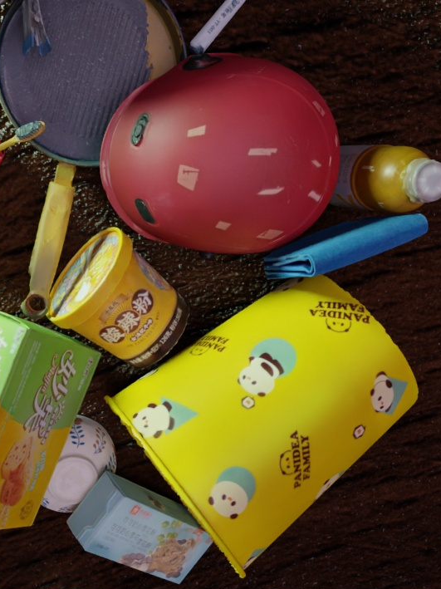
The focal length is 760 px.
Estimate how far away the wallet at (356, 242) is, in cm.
75.5
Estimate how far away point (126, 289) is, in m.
0.75
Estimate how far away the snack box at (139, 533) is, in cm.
86.3
